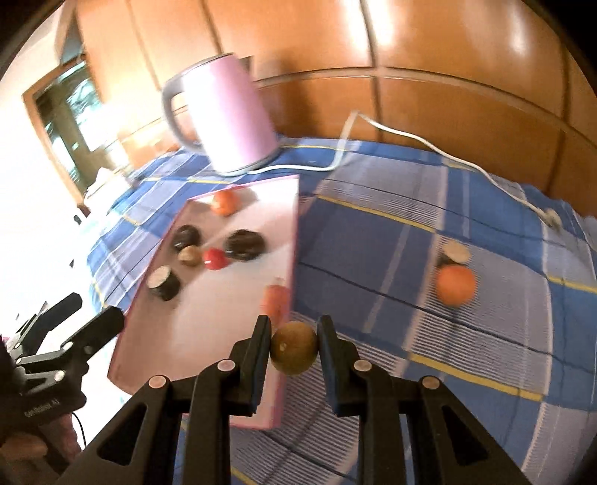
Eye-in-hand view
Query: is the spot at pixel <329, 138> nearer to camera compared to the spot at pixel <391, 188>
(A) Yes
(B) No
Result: (B) No
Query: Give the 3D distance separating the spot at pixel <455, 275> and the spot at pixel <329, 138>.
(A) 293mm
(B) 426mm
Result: (B) 426mm
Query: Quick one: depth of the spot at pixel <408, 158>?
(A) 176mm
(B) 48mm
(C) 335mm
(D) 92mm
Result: (C) 335mm
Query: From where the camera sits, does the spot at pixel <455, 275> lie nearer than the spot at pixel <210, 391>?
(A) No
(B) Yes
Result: (A) No
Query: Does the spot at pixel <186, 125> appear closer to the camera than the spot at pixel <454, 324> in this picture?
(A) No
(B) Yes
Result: (A) No
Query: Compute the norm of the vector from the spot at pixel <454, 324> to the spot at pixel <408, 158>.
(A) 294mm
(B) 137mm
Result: (A) 294mm
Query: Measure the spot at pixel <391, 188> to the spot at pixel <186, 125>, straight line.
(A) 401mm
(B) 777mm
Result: (B) 777mm
